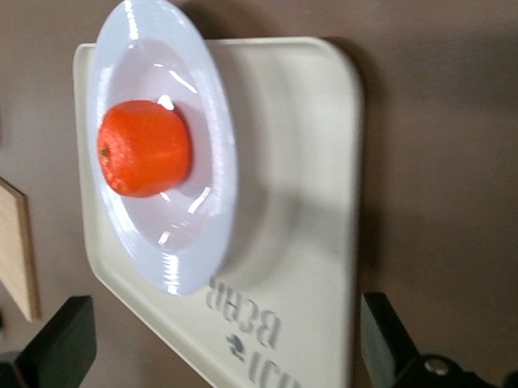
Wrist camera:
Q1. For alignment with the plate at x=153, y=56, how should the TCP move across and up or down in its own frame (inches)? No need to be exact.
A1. left 3; up 4

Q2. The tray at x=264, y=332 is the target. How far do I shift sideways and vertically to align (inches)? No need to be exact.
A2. right 1; down 4

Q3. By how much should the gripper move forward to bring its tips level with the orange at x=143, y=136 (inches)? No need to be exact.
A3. 7

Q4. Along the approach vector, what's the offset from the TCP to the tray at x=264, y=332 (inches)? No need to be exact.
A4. 5

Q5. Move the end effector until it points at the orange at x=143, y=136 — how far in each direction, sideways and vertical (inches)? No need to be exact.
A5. left 3; up 2

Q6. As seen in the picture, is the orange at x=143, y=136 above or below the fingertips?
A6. above

